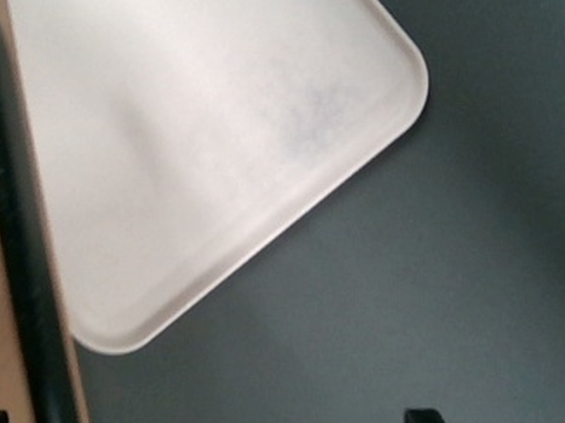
[request] Guess how far point (494, 375) is from the lens.
[reply] about 16.3 inches
[request] Depth estimate for point (70, 170), please.
[reply] about 16.0 inches
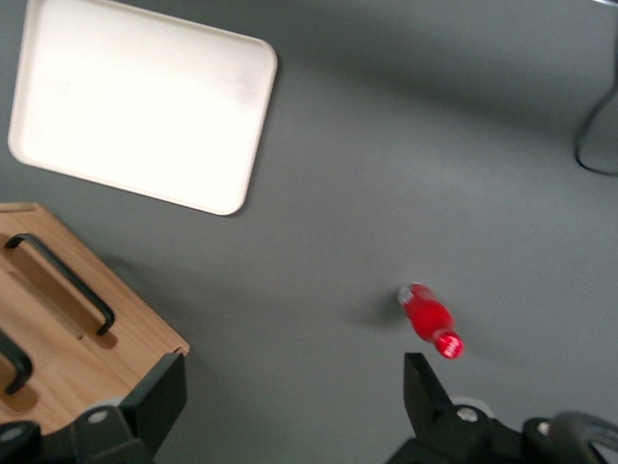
[request] Guess how far point (312, 148) is from the lens.
[reply] about 22.6 inches
[request] Depth estimate for point (346, 17), please.
[reply] about 21.6 inches
